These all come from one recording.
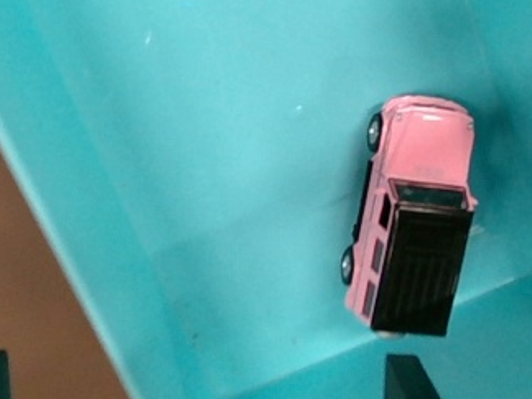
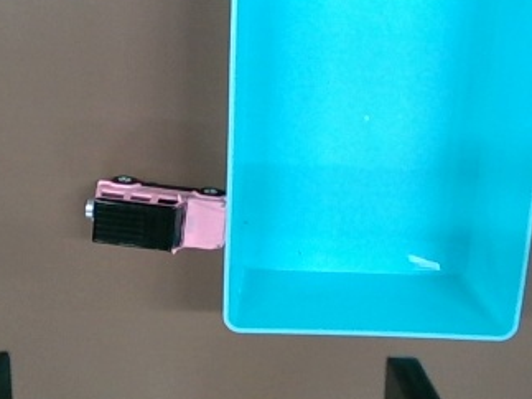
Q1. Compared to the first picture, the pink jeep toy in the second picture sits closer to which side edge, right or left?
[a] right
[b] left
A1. b

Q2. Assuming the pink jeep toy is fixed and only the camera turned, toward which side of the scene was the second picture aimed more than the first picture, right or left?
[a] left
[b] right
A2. b

